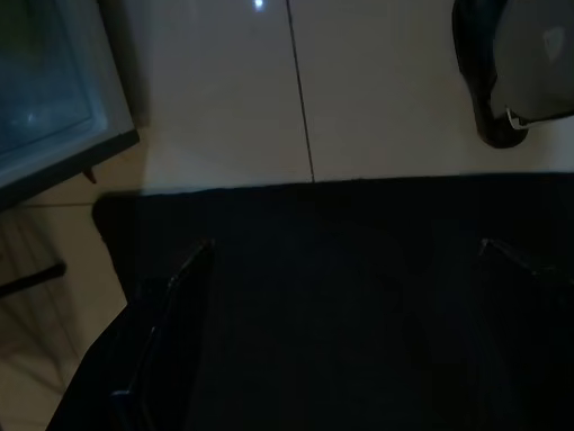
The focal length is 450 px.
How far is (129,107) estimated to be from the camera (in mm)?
692

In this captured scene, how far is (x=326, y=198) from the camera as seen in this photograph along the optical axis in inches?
26.54

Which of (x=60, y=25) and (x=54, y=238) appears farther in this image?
(x=54, y=238)

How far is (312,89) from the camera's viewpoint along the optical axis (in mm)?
617

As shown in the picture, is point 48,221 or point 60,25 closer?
point 60,25

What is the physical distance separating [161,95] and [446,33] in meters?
0.410

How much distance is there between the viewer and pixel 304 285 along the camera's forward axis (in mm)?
740

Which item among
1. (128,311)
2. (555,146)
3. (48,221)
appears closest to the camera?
(128,311)

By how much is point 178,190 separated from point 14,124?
26.5 centimetres

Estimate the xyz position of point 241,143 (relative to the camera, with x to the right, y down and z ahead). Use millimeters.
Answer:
(-68, -108, 676)

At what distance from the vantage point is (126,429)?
0.068 metres

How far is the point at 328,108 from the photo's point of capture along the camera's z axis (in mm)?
622

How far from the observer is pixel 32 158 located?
515 millimetres

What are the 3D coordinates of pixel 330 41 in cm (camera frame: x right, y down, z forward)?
(5.7, -23.1, 58.4)

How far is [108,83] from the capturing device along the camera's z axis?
2.038 ft

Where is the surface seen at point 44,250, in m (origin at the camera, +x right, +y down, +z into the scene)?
(-0.458, 0.066, 0.876)

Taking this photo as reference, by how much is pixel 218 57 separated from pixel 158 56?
0.302 ft

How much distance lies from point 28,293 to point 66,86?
20.92 inches

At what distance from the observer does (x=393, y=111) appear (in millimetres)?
600

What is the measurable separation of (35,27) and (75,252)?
1.463 ft

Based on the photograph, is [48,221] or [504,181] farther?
[48,221]

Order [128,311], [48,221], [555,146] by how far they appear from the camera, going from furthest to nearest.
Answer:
[48,221]
[555,146]
[128,311]
